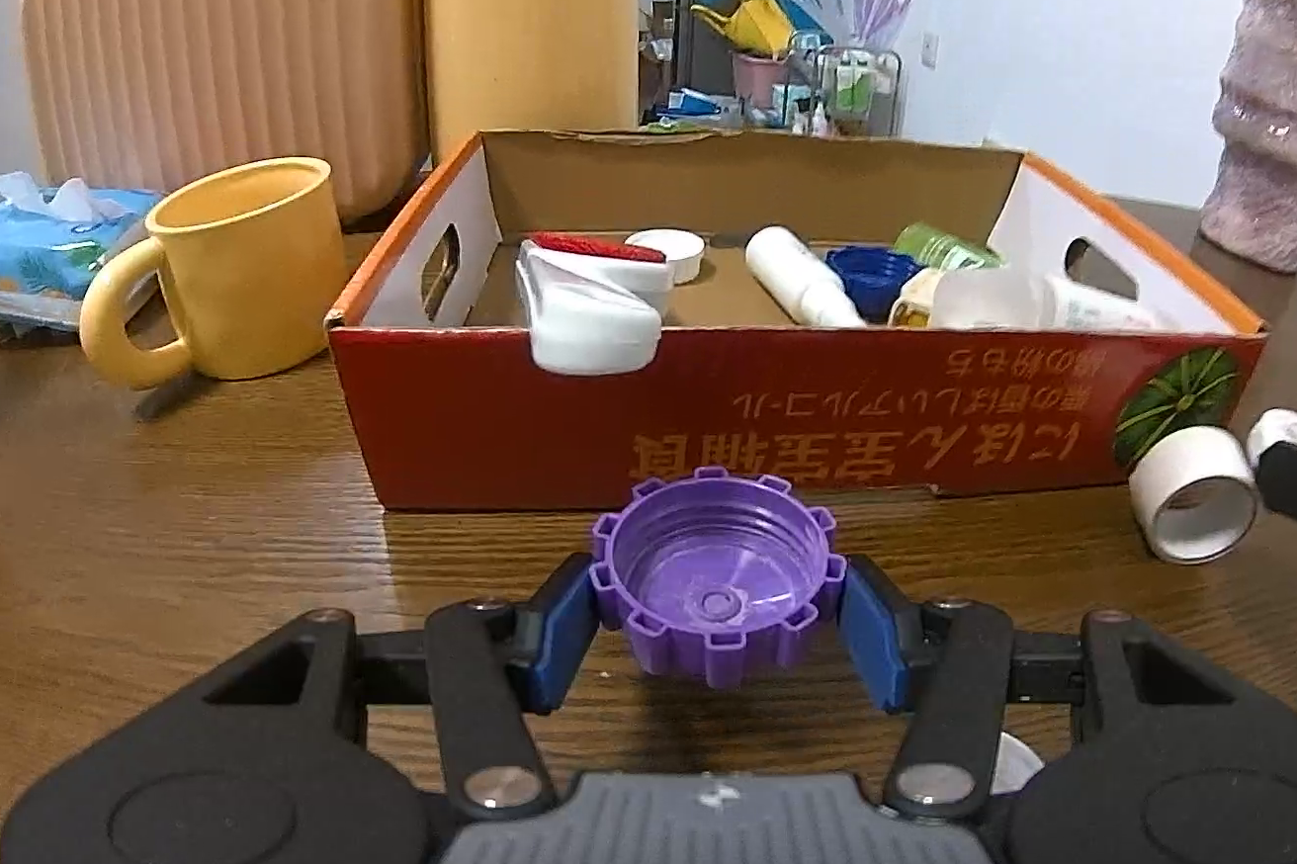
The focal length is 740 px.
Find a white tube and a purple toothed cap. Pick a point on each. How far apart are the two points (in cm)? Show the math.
White tube: at (805, 283), depth ~ 33.5 cm
Purple toothed cap: at (719, 593), depth ~ 15.5 cm
Offset in the image plane ~ 10.0 cm
Depth offset = 33.5 - 15.5 = 18.0 cm
Distance = sqrt(offset in the image plane**2 + depth offset**2) = sqrt(10.0**2 + 18.0**2) = 20.6 cm
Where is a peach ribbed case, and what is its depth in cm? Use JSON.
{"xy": [211, 37], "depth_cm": 33.2}
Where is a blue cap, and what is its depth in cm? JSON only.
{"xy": [869, 275], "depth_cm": 37.2}
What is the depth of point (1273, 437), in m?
0.164
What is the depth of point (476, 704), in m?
0.075
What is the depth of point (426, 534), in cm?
22.3
